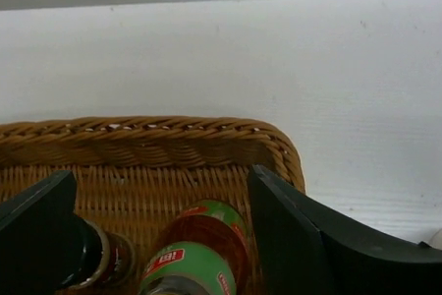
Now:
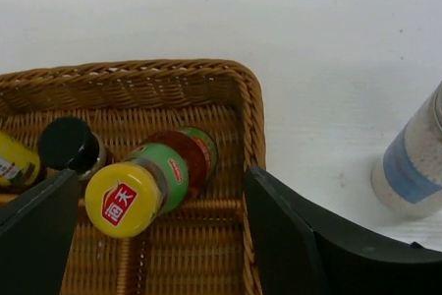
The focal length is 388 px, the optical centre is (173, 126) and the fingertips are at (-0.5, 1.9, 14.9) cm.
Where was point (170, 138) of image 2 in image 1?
[199, 227]
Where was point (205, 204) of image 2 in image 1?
out of view
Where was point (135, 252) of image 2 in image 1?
out of view
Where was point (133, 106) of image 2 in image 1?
[135, 164]
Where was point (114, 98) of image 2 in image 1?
[113, 157]
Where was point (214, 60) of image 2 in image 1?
[241, 120]
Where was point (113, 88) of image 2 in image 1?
[113, 146]
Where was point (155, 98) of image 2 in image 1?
[164, 158]
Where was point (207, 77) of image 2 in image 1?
[231, 140]
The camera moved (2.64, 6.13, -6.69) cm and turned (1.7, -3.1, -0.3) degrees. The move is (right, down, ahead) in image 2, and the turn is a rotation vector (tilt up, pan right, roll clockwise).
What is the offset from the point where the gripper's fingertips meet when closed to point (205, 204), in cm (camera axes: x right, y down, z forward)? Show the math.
Match in image 1: out of view, so can't triangulate
Depth by eye ≈ 28.6 cm
Right of the camera = (x − centre x) × depth ÷ focal length = (205 − 173) × 28.6 ÷ 388 = 2.4 cm
Down from the camera = (y − centre y) × depth ÷ focal length = (204 − 126) × 28.6 ÷ 388 = 5.7 cm
From the fingertips = (right, down, depth) − fingertips = (2.4, 5.7, 28.6) − (-0.5, 1.9, 14.9) = (2.9, 3.8, 13.7) cm
Between the fingers? no
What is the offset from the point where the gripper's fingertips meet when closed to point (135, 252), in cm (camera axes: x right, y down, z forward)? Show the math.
Match in image 1: out of view, so can't triangulate
Depth by eye ≈ 30.4 cm
Right of the camera = (x − centre x) × depth ÷ focal length = (135 − 173) × 30.4 ÷ 388 = -3.0 cm
Down from the camera = (y − centre y) × depth ÷ focal length = (252 − 126) × 30.4 ÷ 388 = 9.9 cm
From the fingertips = (right, down, depth) − fingertips = (-3.0, 9.9, 30.4) − (-0.5, 1.9, 14.9) = (-2.5, 8.0, 15.5) cm
Between the fingers? no
